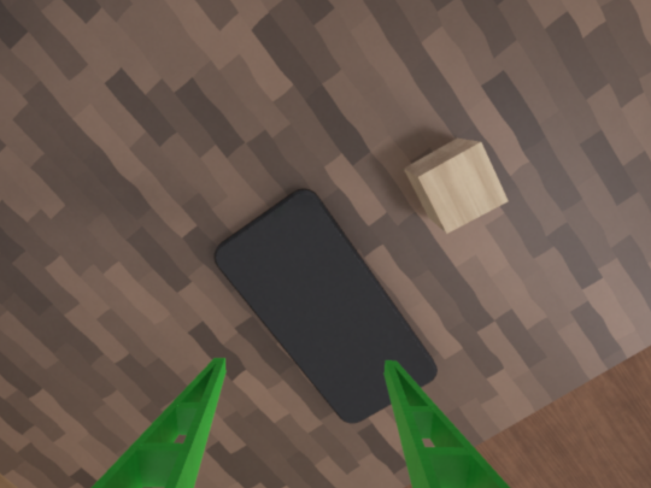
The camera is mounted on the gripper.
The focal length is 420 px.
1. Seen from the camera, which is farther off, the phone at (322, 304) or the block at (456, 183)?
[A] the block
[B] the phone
B
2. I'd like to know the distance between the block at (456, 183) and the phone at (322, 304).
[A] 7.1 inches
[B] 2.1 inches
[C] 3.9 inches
C
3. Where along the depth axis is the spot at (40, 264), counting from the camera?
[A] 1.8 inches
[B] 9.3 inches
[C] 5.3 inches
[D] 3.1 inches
B
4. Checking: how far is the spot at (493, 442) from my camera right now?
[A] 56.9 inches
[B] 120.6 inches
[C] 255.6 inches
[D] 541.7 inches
A
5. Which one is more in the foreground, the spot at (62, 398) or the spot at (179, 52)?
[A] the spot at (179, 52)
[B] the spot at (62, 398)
A
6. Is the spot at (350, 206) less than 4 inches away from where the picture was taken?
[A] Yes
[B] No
B
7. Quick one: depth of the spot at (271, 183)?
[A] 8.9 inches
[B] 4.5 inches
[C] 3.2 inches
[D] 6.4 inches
A
